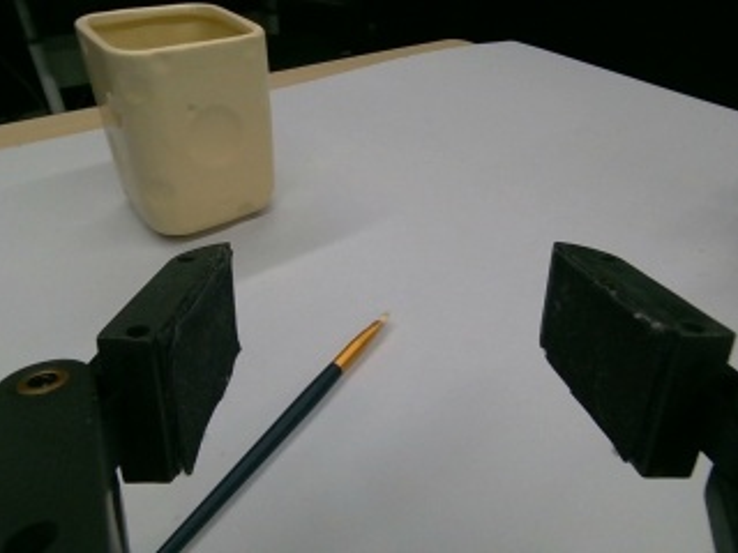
Q1. Looking at this photo, what's the depth of the cup at [183, 114]? A rough figure will do.
A1. approx. 25 centimetres

Q2. depth of the paintbrush at [277, 434]
A rough figure will do.
A2. approx. 20 centimetres

Q3. Guess how far pixel [681, 100] is from the lens. A rough figure will do.
A3. approx. 53 centimetres

Q4. Find the depth of pixel [665, 376]. A rough figure will do.
A4. approx. 7 centimetres

Q5. i need the depth for pixel [137, 521]
A rough figure will do.
A5. approx. 17 centimetres

Q6. Quick one: depth of pixel [44, 418]? A rough figure will do.
A6. approx. 6 centimetres

